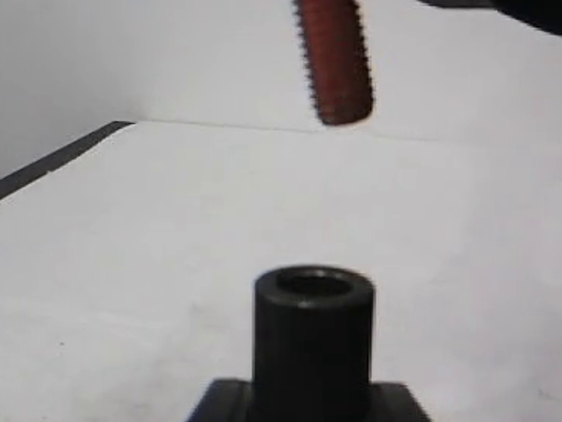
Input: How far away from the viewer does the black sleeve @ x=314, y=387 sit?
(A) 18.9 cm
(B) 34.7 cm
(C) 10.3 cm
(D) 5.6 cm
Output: C
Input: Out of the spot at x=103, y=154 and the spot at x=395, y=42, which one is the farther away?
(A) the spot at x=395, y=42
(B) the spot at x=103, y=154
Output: B
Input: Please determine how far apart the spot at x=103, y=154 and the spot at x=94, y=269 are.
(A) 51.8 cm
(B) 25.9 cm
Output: B
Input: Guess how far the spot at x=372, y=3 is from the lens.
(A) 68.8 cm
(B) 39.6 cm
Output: A
